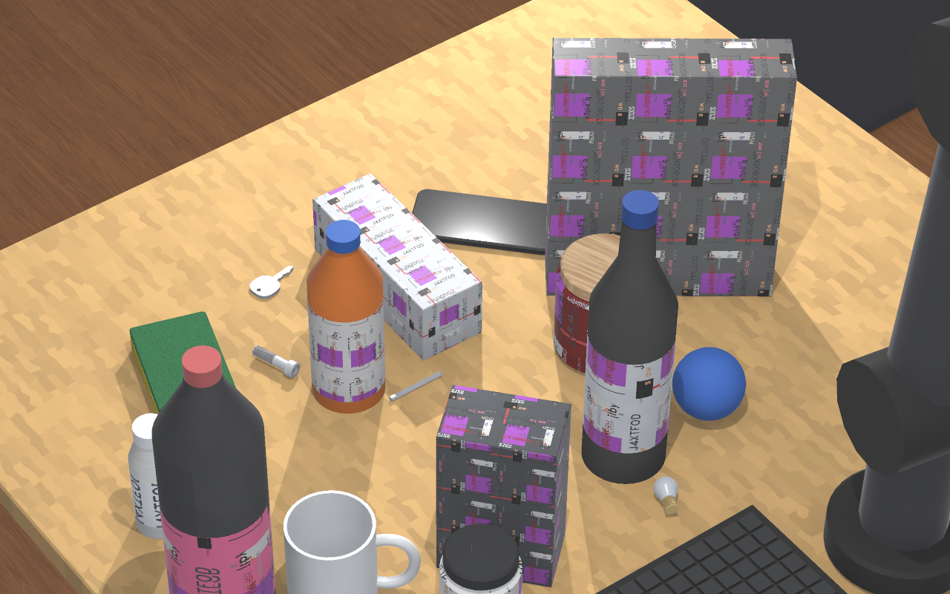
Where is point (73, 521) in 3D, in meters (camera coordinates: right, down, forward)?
(-0.352, 0.197, 2.280)

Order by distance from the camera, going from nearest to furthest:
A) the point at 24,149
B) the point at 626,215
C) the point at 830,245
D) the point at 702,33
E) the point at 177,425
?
the point at 177,425, the point at 626,215, the point at 830,245, the point at 702,33, the point at 24,149

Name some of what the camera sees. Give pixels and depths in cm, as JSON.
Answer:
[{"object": "mug", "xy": [342, 538], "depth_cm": 222.0}, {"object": "bottle", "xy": [346, 324], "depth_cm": 229.9}]

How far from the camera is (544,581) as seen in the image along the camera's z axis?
2.225 m

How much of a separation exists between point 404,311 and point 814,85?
150.9 centimetres

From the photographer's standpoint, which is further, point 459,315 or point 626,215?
point 459,315

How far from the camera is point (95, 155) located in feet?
12.806

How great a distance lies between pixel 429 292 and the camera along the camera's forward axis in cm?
239.8

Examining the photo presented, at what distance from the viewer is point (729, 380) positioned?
233.2 cm

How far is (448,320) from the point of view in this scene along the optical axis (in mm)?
2414

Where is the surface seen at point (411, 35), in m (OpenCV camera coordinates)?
(-0.100, -0.414, 4.121)

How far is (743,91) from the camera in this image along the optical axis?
2.320 m

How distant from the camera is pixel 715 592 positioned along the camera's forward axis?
2206 mm

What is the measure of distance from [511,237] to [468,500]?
432 millimetres

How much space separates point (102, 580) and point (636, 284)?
20.59 inches

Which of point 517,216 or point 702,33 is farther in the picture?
point 702,33

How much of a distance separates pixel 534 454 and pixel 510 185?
0.544m

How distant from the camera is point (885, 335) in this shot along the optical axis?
2.457m
